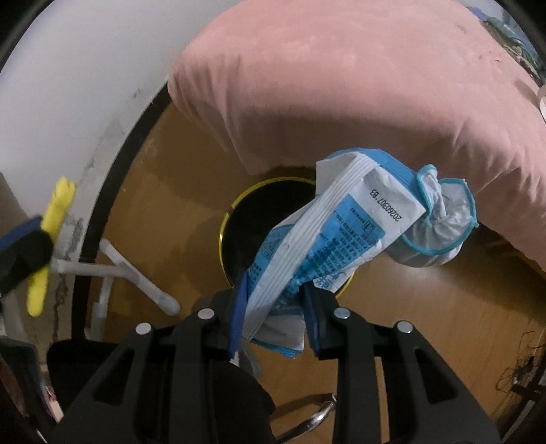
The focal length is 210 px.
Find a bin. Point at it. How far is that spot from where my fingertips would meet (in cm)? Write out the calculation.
Where the fingertips would meet: at (275, 282), depth ≈ 12.9 cm
Bin: at (239, 212), depth ≈ 39.2 cm
Ahead = object depth - fingertip depth = 39.2 - 12.9 = 26.3 cm
Right of the fingertips ≈ -6.7 cm
Down from the fingertips ≈ -5.9 cm
Total distance = √(ahead² + right² + down²) = √(26.3² + (-6.7)² + (-5.9)²) = 27.8 cm
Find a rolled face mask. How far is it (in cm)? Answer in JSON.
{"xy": [440, 232], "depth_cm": 9.2}
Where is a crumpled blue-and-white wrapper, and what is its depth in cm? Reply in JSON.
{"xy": [327, 239], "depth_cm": 10.0}
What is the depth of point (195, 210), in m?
0.678
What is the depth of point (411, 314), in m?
0.482
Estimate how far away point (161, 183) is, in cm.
73.6
